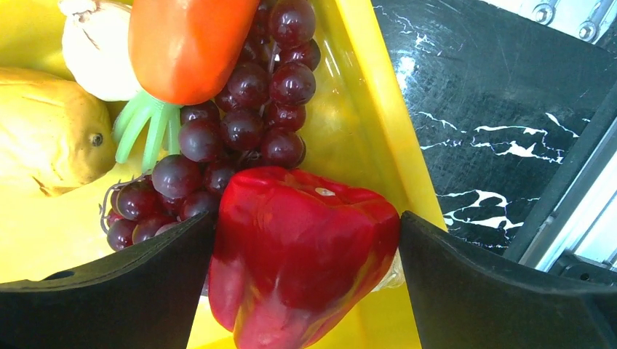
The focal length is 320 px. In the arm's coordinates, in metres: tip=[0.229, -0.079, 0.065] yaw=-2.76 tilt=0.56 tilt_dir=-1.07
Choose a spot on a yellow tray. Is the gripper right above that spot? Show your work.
Yellow tray: pixel (359, 134)
Where the gripper would land: (292, 215)
Gap right in the image ≈ 0.035 m
Gap up in the image ≈ 0.029 m
Image right, in the arm's axes = (cos(yaw), sin(yaw)) = (cos(-2.76), sin(-2.76)) = (-0.928, -0.372)
Image up, in the arm's axes = (-sin(yaw), cos(yaw)) = (0.372, -0.928)
Move = gap right · image right + gap up · image up = 0.035 · (-0.928, -0.372) + 0.029 · (0.372, -0.928) = (-0.022, -0.040) m
New position = tip + move = (0.229, -0.079) + (-0.022, -0.040) = (0.207, -0.119) m
Length of the move = √((-0.022)² + (-0.040)²) = 0.046 m
Lined up (within 0.02 m)? 0.046 ≥ 0.02, so no
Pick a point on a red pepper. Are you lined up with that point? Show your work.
Red pepper: pixel (307, 228)
Where the gripper would land: (292, 215)
Gap right in the image ≈ 0.010 m
Gap up in the image ≈ 0.013 m, ignoring height (the point only appears below the landing spot because of the viewpoint)
Image right, in the arm's axes = (cos(yaw), sin(yaw)) = (cos(-2.76), sin(-2.76)) = (-0.928, -0.372)
Image up, in the arm's axes = (-sin(yaw), cos(yaw)) = (0.372, -0.928)
Move = gap right · image right + gap up · image up = 0.010 · (-0.928, -0.372) + 0.013 · (0.372, -0.928) = (-0.004, -0.016) m
New position = tip + move = (0.229, -0.079) + (-0.004, -0.016) = (0.225, -0.095) m
Length of the move = √((-0.004)² + (-0.016)²) = 0.016 m
Lined up (within 0.02 m)? 0.016 < 0.02, so yes
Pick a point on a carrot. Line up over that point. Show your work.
Carrot: pixel (187, 33)
Where the gripper would land: (292, 215)
Gap right in the image ≈ -0.035 m
Gap up in the image ≈ 0.077 m
Image right, in the arm's axes = (cos(yaw), sin(yaw)) = (cos(-2.76), sin(-2.76)) = (-0.928, -0.372)
Image up, in the arm's axes = (-sin(yaw), cos(yaw)) = (0.372, -0.928)
Move = gap right · image right + gap up · image up = -0.035 · (-0.928, -0.372) + 0.077 · (0.372, -0.928) = (0.061, -0.058) m
New position = tip + move = (0.229, -0.079) + (0.061, -0.058) = (0.290, -0.137) m
Length of the move = √(0.061² + (-0.058)²) = 0.084 m
Lined up before the move (within 0.02 m)? 0.084 ≥ 0.02, so no
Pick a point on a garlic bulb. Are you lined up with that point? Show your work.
Garlic bulb: pixel (95, 35)
Where the gripper would land: (292, 215)
Gap right in the image ≈ -0.086 m
Gap up in the image ≈ 0.080 m
Image right, in the arm's axes = (cos(yaw), sin(yaw)) = (cos(-2.76), sin(-2.76)) = (-0.928, -0.372)
Image up, in the arm's axes = (-sin(yaw), cos(yaw)) = (0.372, -0.928)
Move = gap right · image right + gap up · image up = -0.086 · (-0.928, -0.372) + 0.080 · (0.372, -0.928) = (0.110, -0.042) m
New position = tip + move = (0.229, -0.079) + (0.110, -0.042) = (0.339, -0.121) m
Length of the move = √(0.110² + (-0.042)²) = 0.118 m
Lined up (within 0.02 m)? 0.118 ≥ 0.02, so no
